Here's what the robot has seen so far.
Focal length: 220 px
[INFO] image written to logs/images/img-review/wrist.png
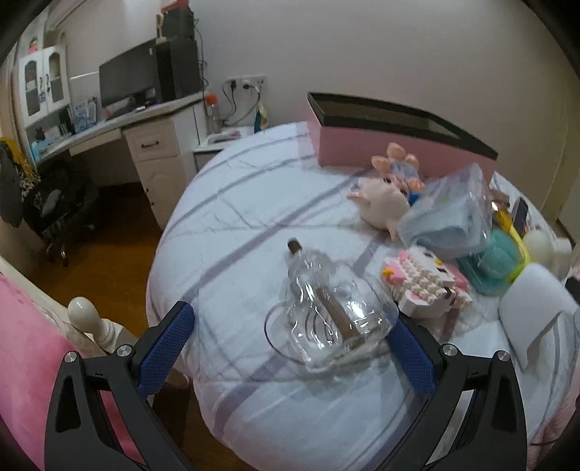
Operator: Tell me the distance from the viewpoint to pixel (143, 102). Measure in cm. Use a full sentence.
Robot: From the lens, pixel (143, 102) is about 99.6 cm away.
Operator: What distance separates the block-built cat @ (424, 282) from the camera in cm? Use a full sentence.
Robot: From the lens, the block-built cat @ (424, 282) is about 8.7 cm away.
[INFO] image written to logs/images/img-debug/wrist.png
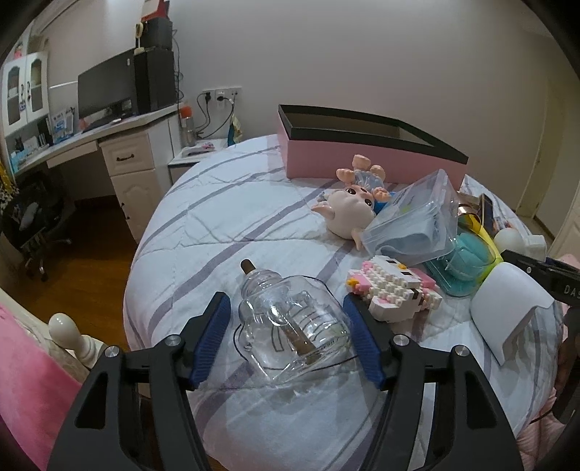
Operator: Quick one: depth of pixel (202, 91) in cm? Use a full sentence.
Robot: From where the picture was taken, pixel (202, 91) is about 109.4 cm away.
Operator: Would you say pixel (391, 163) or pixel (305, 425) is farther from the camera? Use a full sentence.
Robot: Out of pixel (391, 163) and pixel (305, 425), the one further from the camera is pixel (391, 163).
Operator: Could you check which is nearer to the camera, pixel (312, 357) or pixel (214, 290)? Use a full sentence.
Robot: The nearer to the camera, of pixel (312, 357) and pixel (214, 290), is pixel (312, 357).
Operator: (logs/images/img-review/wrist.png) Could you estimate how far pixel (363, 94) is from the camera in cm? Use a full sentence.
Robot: Measured from the camera, pixel (363, 94) is 111.6 cm away.
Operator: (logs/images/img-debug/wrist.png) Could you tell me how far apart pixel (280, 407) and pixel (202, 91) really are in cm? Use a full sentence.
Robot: The vector from pixel (280, 407) to pixel (202, 91) has a length of 150.0 cm.
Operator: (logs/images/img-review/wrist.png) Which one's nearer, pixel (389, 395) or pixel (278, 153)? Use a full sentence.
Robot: In the comparison between pixel (389, 395) and pixel (278, 153), the closer to the camera is pixel (389, 395).
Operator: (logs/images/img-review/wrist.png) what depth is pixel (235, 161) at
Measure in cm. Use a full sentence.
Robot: The depth of pixel (235, 161) is 23.4 cm.
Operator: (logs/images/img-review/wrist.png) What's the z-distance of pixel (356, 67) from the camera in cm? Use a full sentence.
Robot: The estimated depth of pixel (356, 67) from the camera is 99.7 cm.
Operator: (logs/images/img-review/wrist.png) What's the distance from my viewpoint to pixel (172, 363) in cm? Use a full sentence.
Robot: The distance from the camera to pixel (172, 363) comes out to 7.8 cm.
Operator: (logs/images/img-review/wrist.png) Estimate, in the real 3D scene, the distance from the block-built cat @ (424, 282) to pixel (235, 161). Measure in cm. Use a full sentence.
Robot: As the crow flies, the block-built cat @ (424, 282) to pixel (235, 161) is 21.6 cm.
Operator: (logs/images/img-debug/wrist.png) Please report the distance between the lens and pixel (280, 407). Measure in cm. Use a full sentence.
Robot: The distance between the lens and pixel (280, 407) is 7.4 cm.
